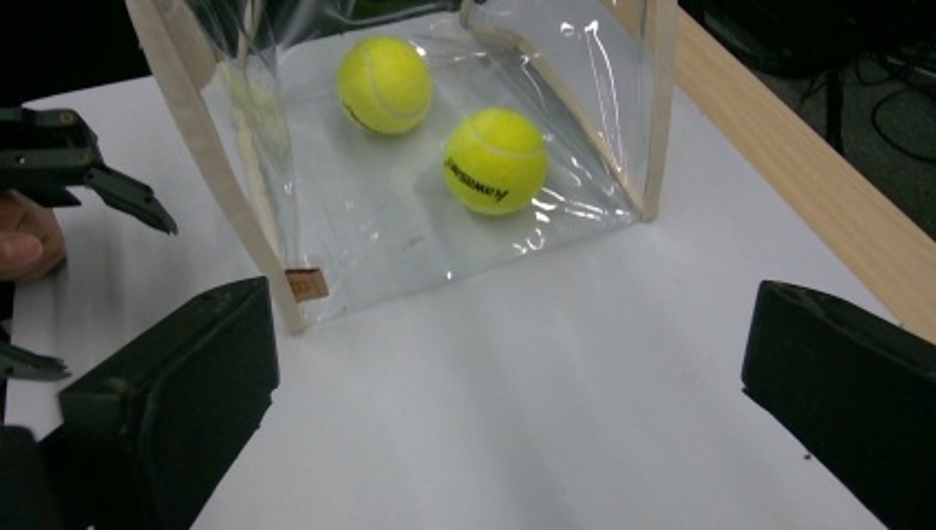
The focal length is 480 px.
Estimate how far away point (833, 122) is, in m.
1.291
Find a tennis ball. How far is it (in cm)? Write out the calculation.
Position in the image: (495, 160)
Edge pixels: (495, 109), (495, 213)
Size in pixels = 213 - 109 = 104 px
Actual size ≈ 6.2 cm
Depth = focal length × actual size / size in pixels = 480 × 6.2 / 104 = 28.6 cm
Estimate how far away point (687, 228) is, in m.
0.325
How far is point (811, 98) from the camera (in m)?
1.347
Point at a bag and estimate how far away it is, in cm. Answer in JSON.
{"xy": [343, 199], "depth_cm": 33.3}
